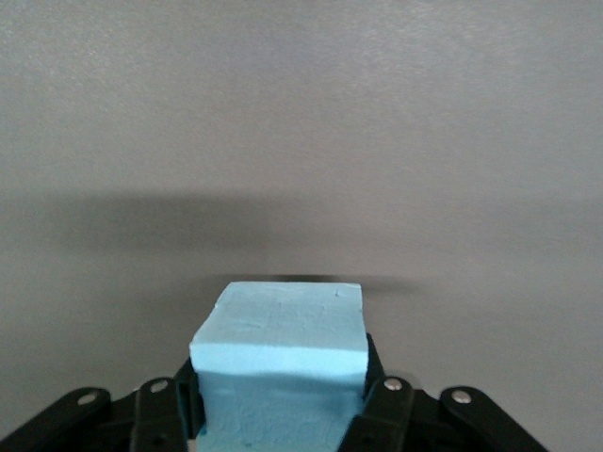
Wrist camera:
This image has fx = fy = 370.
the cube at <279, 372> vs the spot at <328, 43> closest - the cube at <279, 372>
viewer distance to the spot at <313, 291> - 16 centimetres
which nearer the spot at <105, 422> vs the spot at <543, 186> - the spot at <105, 422>
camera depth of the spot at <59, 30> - 17 centimetres
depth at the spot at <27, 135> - 18 centimetres
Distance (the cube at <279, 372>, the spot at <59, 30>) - 18 centimetres
